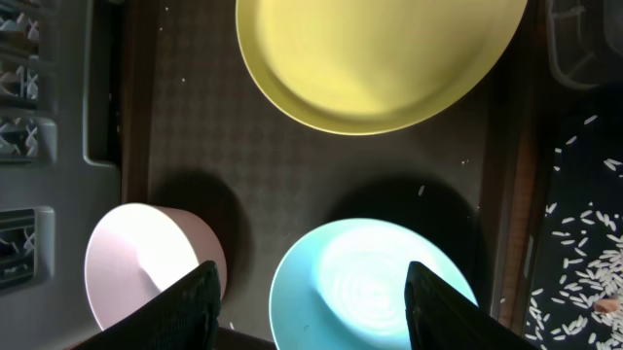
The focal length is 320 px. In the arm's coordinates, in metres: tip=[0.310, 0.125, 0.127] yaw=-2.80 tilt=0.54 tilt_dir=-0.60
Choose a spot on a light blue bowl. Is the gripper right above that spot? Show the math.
Light blue bowl: at (336, 304)
Going straight down, the gripper lands at: (370, 227)
Error right in the picture ≈ -0.027 m
Error up in the picture ≈ -0.061 m
Picture right, in the arm's axes = (cos(yaw), sin(yaw)) = (cos(-2.80), sin(-2.80)) = (-0.942, -0.335)
Picture up, in the arm's axes = (-sin(yaw), cos(yaw)) = (0.335, -0.942)
Move = error right × picture right + error up × picture up = -0.027 × (-0.942, -0.335) + (-0.061) × (0.335, -0.942) = (0.005, 0.067) m
New position = tip + move = (0.310, 0.125) + (0.005, 0.067) = (0.315, 0.192) m
Distance to move = √(0.005² + 0.067²) = 0.067 m
Lined up (within 0.02 m)? 0.067 ≥ 0.02, so no
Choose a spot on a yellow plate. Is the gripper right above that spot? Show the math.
Yellow plate: at (362, 64)
Going straight down, the gripper lands at: (370, 227)
Error right in the picture ≈ -0.008 m
Error up in the picture ≈ 0.110 m
Picture right, in the arm's axes = (cos(yaw), sin(yaw)) = (cos(-2.80), sin(-2.80)) = (-0.942, -0.335)
Picture up, in the arm's axes = (-sin(yaw), cos(yaw)) = (0.335, -0.942)
Move = error right × picture right + error up × picture up = -0.008 × (-0.942, -0.335) + 0.110 × (0.335, -0.942) = (0.044, -0.101) m
New position = tip + move = (0.310, 0.125) + (0.044, -0.101) = (0.354, 0.024) m
Distance to move = √(0.044² + (-0.101)²) = 0.110 m
Lined up (within 0.02 m)? 0.110 ≥ 0.02, so no
